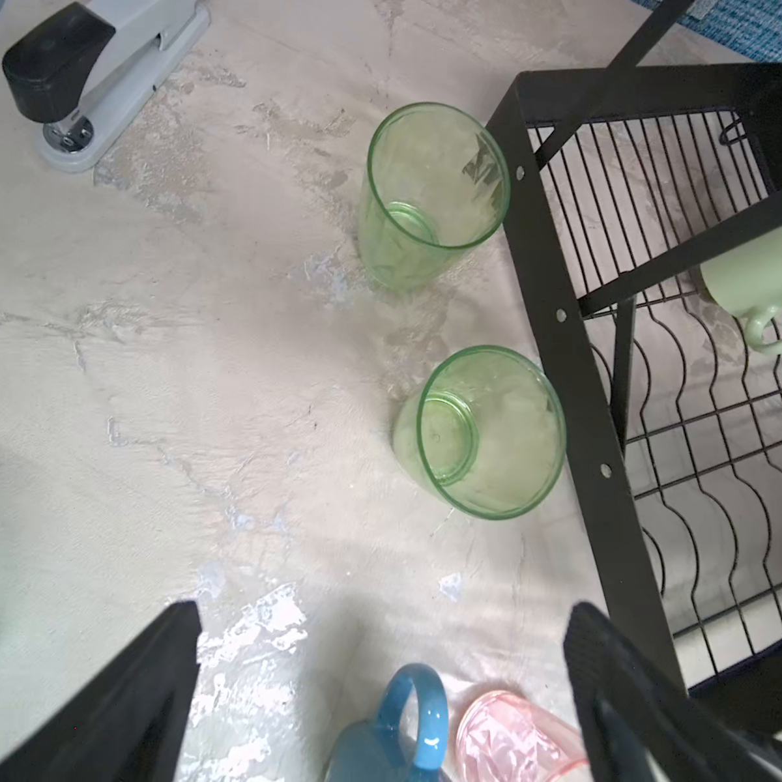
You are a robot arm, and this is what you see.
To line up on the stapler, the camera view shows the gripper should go up.
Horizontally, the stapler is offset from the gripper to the left.
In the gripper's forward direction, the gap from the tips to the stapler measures 0.237m.
